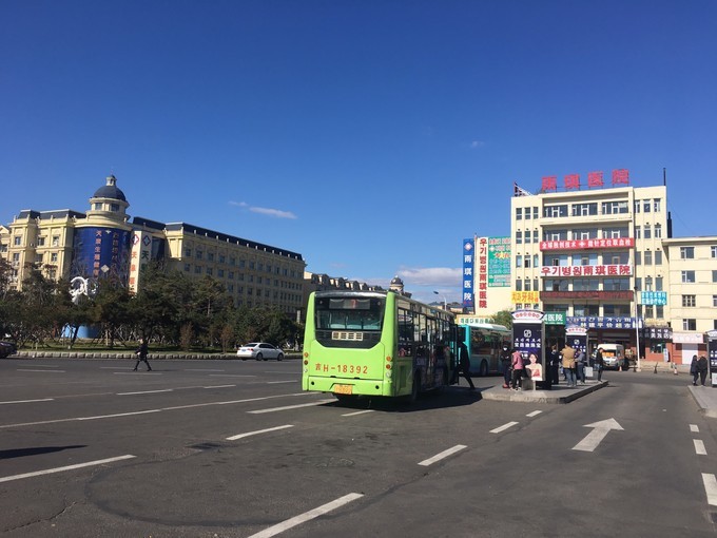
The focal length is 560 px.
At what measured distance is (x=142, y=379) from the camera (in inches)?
872

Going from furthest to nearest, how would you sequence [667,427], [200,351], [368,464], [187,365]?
[200,351]
[187,365]
[667,427]
[368,464]

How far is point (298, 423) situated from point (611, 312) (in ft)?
211

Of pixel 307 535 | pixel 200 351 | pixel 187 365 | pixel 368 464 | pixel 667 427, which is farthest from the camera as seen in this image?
pixel 200 351

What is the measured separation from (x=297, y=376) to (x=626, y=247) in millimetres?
52449

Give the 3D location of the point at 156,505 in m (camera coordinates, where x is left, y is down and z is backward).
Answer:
(2.02, 2.37, -5.59)

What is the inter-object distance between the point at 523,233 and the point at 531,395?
194 feet

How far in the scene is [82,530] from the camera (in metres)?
4.87

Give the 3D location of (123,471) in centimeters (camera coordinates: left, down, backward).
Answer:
(292, 251, -693)

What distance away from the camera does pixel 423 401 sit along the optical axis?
16891mm

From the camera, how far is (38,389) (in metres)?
16.6

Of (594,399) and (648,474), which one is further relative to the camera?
(594,399)

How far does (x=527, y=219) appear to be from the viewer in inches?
2904

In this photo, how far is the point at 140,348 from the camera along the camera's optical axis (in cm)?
2894

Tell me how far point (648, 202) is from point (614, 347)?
23.9 metres

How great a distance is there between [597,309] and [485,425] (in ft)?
203

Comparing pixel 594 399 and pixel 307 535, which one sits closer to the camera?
pixel 307 535

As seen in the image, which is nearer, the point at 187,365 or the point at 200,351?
the point at 187,365

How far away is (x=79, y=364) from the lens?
1232 inches

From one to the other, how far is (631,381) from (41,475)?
116 ft

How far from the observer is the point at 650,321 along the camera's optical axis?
213ft

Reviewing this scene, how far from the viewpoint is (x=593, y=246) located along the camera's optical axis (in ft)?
223

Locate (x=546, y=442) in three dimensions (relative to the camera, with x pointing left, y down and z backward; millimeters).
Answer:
(-3487, 3214, -10328)
